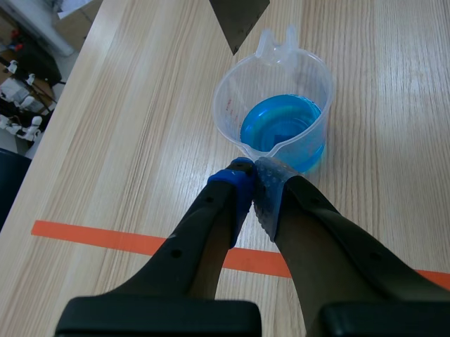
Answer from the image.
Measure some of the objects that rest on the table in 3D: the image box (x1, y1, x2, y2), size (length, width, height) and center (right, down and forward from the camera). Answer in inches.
clear plastic measuring cup: [212, 25, 333, 172], [7.5, 3.5, 3.5], [1.6, -3.1, 10.4] in

